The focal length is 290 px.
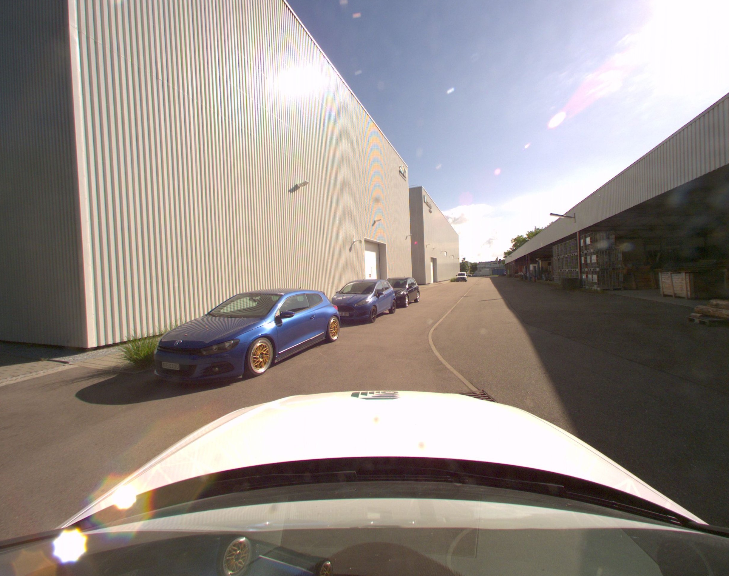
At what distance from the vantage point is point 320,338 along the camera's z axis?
22.0 ft

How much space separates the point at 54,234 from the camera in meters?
7.11

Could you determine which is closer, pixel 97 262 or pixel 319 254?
pixel 97 262

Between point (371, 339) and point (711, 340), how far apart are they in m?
6.46

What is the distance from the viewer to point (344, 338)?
7616 mm

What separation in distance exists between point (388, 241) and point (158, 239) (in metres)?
20.6

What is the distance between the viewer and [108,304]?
7.02 meters

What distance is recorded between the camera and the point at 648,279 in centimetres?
1555

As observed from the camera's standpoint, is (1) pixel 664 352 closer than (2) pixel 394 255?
Yes

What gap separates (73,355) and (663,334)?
491 inches

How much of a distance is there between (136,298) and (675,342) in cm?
1166

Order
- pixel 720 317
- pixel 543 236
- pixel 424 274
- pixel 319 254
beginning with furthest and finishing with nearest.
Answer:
pixel 424 274
pixel 543 236
pixel 319 254
pixel 720 317

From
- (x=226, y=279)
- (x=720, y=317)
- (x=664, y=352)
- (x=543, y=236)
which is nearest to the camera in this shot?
(x=664, y=352)

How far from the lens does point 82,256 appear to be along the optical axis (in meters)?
6.62

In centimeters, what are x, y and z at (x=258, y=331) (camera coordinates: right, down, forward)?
(-177, 71, 490)

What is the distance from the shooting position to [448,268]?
6762cm

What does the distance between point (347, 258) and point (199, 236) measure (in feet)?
34.4

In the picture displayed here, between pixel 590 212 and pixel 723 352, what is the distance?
52.4 feet

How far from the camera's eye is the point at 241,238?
10.8 meters

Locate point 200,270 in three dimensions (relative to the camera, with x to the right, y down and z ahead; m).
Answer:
(-5.17, -0.53, 9.21)

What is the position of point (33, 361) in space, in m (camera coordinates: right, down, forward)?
(-7.00, 1.54, 6.31)

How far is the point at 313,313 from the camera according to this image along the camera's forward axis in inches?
253

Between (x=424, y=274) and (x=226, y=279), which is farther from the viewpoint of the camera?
(x=424, y=274)
